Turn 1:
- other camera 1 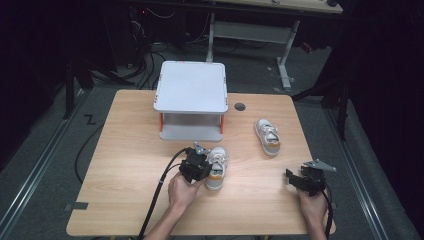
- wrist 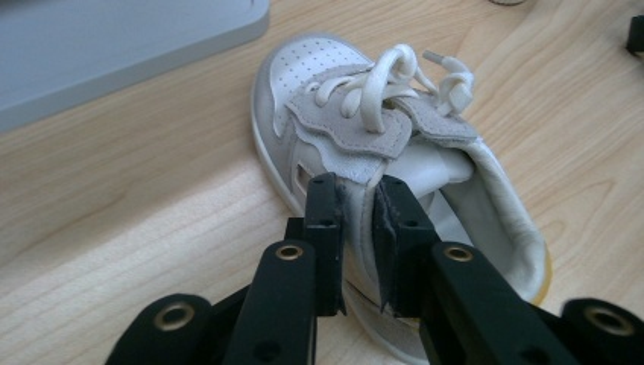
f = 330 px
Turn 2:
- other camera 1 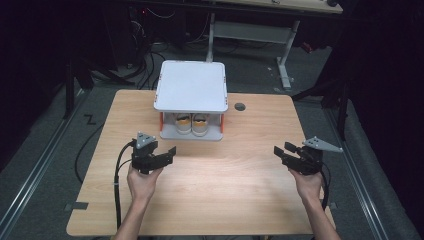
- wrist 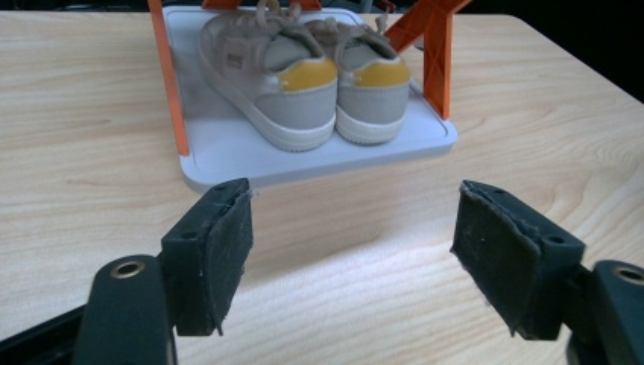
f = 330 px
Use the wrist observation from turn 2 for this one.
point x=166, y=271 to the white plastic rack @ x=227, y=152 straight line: 18.7 cm.
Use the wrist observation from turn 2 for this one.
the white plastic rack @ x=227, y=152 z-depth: 24.7 cm.
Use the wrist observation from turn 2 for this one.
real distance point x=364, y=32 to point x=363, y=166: 10.4 cm.
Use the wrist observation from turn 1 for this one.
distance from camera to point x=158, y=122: 17.2 cm.
